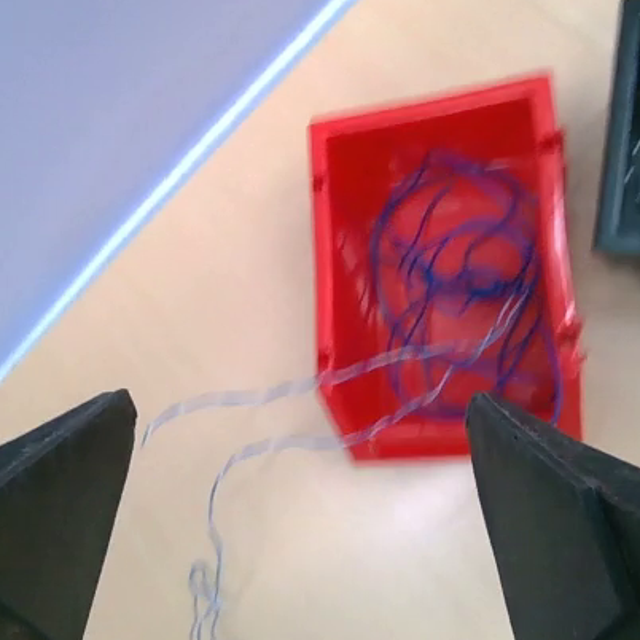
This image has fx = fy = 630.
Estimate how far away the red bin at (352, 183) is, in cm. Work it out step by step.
Actual size ≈ 17.4 cm
Edge pixels: (425, 101), (459, 456)
Apparent size = √((459 - 425)² + (456 - 101)²) = 357 px
Depth = focal length × actual size / apparent size = 630 × 17.4 / 357 = 30.7 cm
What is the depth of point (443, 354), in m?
0.36
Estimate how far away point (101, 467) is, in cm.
12.8
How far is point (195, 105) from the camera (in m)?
0.40
